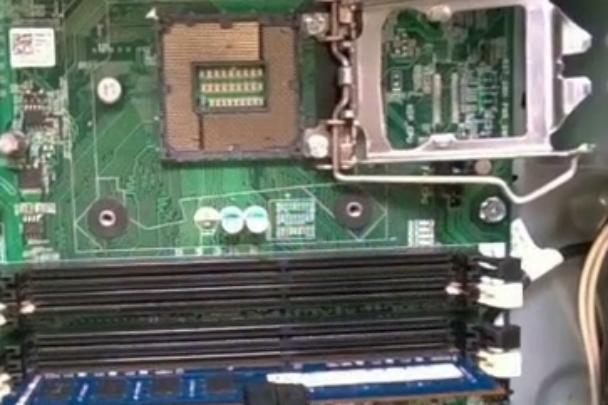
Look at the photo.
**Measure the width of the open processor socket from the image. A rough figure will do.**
approximately 39 millimeters

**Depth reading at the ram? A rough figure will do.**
approximately 182 millimeters

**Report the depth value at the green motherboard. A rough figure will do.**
approximately 198 millimeters

